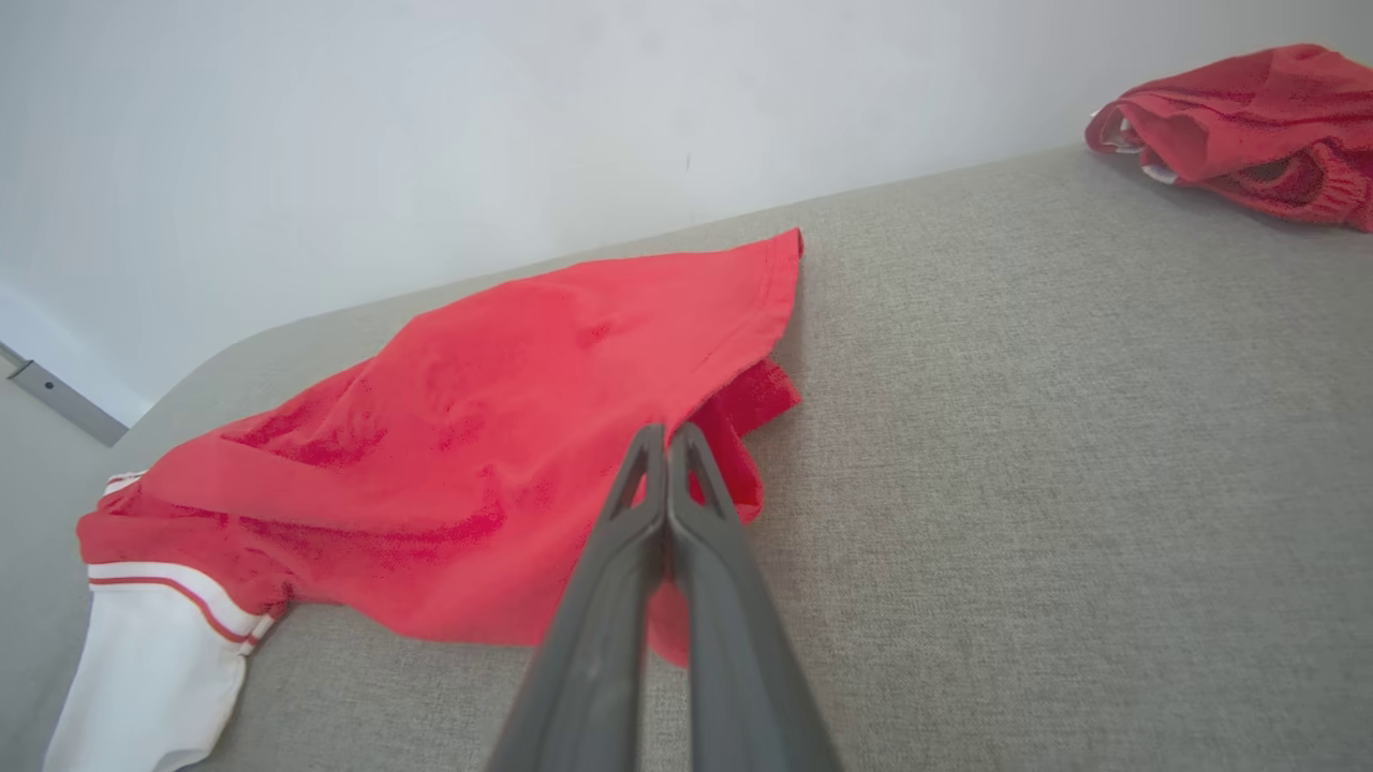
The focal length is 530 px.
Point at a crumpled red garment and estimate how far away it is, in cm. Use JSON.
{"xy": [1245, 117], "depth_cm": 22.4}
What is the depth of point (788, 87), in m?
0.467
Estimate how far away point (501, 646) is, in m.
0.194
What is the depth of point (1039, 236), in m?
0.269
